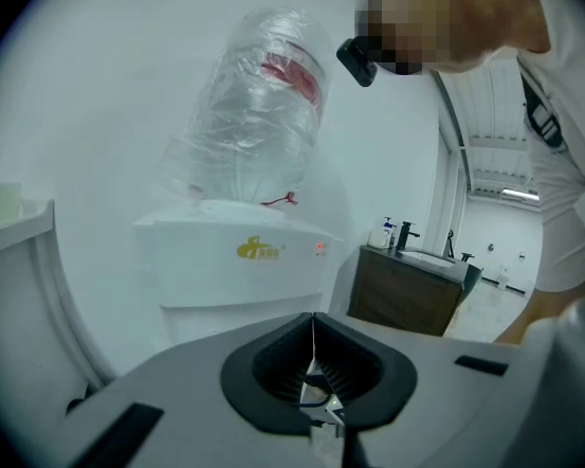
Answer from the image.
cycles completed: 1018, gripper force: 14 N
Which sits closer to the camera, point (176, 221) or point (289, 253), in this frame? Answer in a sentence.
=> Between point (176, 221) and point (289, 253), the one more in the foreground is point (176, 221).
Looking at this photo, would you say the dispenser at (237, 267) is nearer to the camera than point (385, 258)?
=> Yes.
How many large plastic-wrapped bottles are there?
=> There is one large plastic-wrapped bottle.
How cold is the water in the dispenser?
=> I can't tell the water's temperature from a photo.
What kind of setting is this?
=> It's an indoor space with white walls and a sink area in the background.
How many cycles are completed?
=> 1018 cycles are completed.
